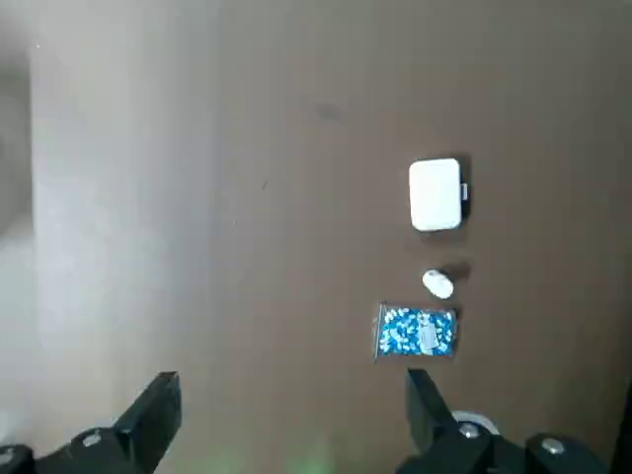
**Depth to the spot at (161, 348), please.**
64.9 cm.

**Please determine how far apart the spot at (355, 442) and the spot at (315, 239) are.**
38.5 cm.

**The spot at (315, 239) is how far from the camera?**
62.8 cm.

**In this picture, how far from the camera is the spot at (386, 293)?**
64.9 cm.

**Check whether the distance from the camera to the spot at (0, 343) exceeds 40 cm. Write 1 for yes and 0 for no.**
1

